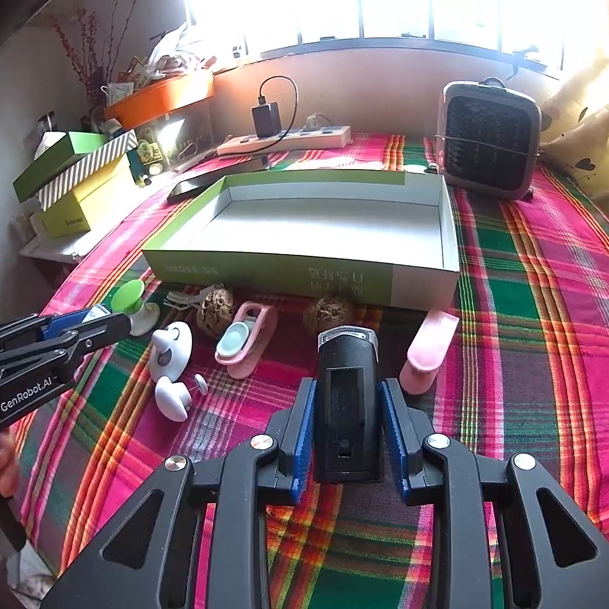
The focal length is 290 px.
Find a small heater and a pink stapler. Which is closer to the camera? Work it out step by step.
Small heater: at (487, 125), depth ≈ 22.9 cm
Pink stapler: at (427, 352), depth ≈ 13.4 cm
Comparison: 13.4 < 22.9
Closer to the camera: pink stapler
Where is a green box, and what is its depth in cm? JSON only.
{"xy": [367, 235], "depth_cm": 23.7}
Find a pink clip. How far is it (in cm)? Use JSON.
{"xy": [258, 337], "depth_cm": 16.0}
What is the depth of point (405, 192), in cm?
26.2
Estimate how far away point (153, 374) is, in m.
0.14
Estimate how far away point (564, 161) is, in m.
0.39
